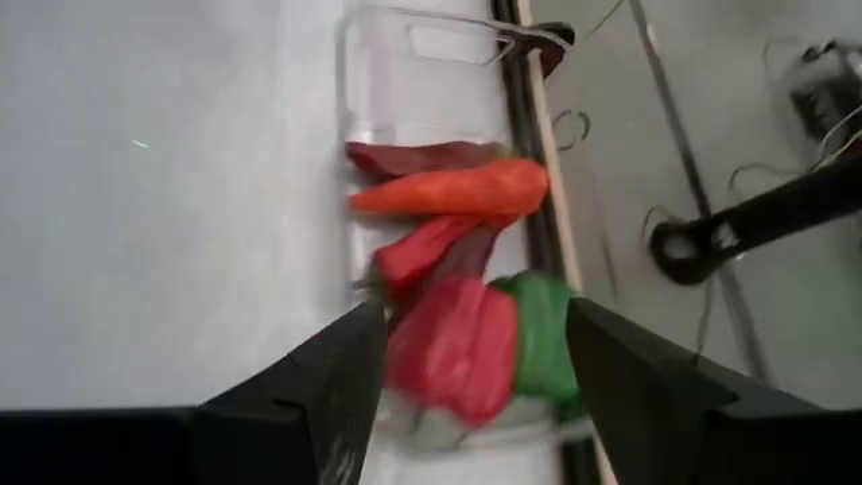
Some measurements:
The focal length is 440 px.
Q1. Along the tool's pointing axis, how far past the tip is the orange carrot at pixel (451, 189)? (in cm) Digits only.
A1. 21.0

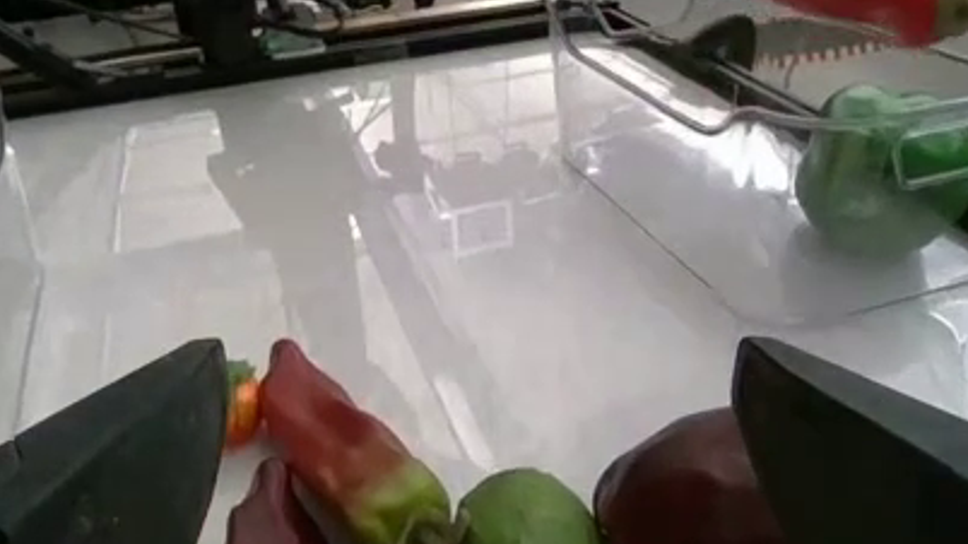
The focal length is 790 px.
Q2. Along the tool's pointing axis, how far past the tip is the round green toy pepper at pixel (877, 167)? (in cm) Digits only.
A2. 25.2

